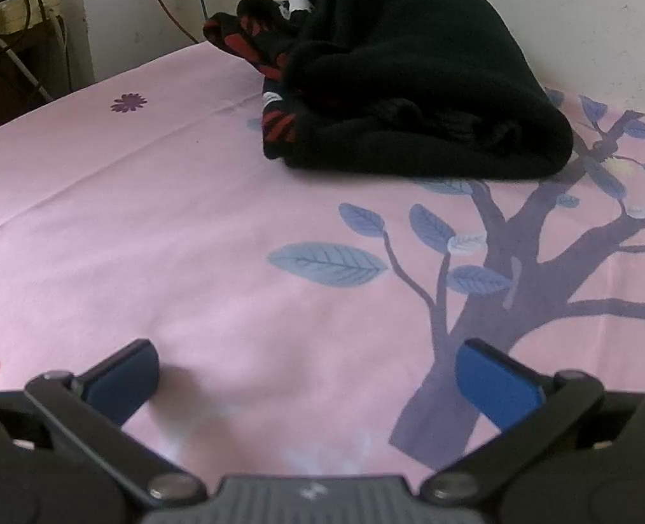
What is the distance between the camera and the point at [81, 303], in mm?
169 millimetres.

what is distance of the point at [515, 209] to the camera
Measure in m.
0.218 metres.

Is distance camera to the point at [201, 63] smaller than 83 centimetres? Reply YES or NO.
YES.

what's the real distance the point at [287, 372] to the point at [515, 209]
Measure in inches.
5.5 inches.

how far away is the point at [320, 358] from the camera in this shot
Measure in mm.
157 millimetres.

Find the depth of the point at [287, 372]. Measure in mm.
152 millimetres.

